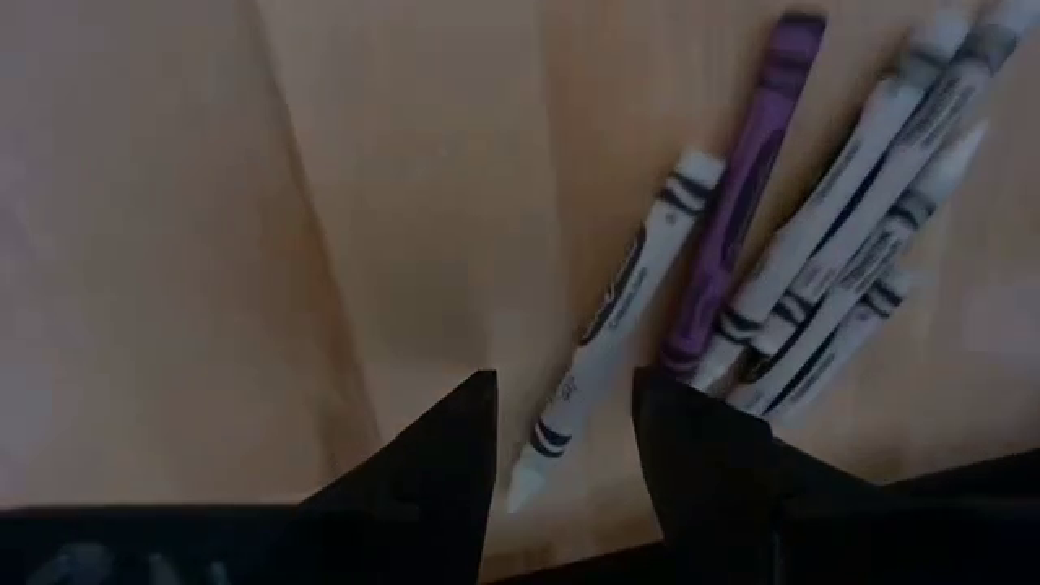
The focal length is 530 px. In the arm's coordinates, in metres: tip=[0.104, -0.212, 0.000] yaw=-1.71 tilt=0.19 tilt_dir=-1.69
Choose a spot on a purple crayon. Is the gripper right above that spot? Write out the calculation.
Purple crayon: at (797, 38)
Spot straight below the gripper: (552, 352)
Gap right in the image: about 0.044 m
Gap up in the image: about 0.068 m
Image right, in the arm's axes = (cos(yaw), sin(yaw)) = (cos(-1.71), sin(-1.71)) = (-0.139, -0.990)
Image up, in the arm's axes = (-sin(yaw), cos(yaw)) = (0.990, -0.139)
Move = gap right * image right + gap up * image up = 0.044 * (-0.139, -0.990) + 0.068 * (0.990, -0.139) = (0.061, -0.053) m
Target = tip + move = (0.104, -0.212) + (0.061, -0.053) = (0.165, -0.265) m
Distance to move = sqrt(0.061^2 + (-0.053)^2) = 0.081 m
Lined up (within 0.02 m)? 0.081 >= 0.02, so no
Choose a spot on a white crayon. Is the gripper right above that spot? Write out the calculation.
White crayon: at (680, 203)
Spot straight below the gripper: (552, 352)
Gap right in the image: about 0.026 m
Gap up in the image: about 0.036 m
Image right, in the arm's axes = (cos(yaw), sin(yaw)) = (cos(-1.71), sin(-1.71)) = (-0.139, -0.990)
Image up, in the arm's axes = (-sin(yaw), cos(yaw)) = (0.990, -0.139)
Move = gap right * image right + gap up * image up = 0.026 * (-0.139, -0.990) + 0.036 * (0.990, -0.139) = (0.032, -0.031) m
Target = tip + move = (0.104, -0.212) + (0.032, -0.031) = (0.136, -0.243) m
Distance to move = sqrt(0.032^2 + (-0.031)^2) = 0.045 m
Lined up (within 0.02 m)? 0.045 >= 0.02, so no
